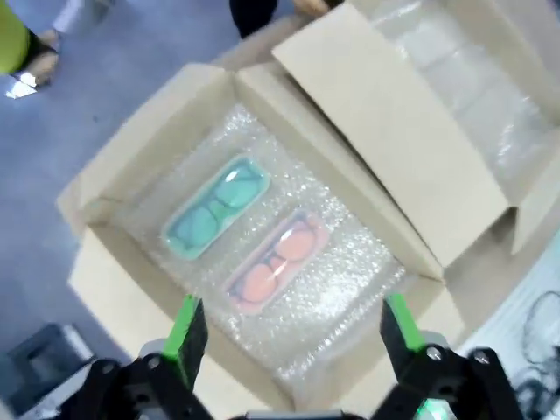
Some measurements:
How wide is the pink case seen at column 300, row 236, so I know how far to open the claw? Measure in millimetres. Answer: 64 mm
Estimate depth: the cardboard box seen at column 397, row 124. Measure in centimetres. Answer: 37.6 cm
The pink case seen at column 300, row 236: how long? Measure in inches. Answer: 6.6 in
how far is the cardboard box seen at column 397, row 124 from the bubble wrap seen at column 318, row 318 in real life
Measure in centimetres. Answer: 28.4 cm
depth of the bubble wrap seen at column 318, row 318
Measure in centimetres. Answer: 42.8 cm
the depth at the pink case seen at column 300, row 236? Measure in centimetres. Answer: 43.2 cm
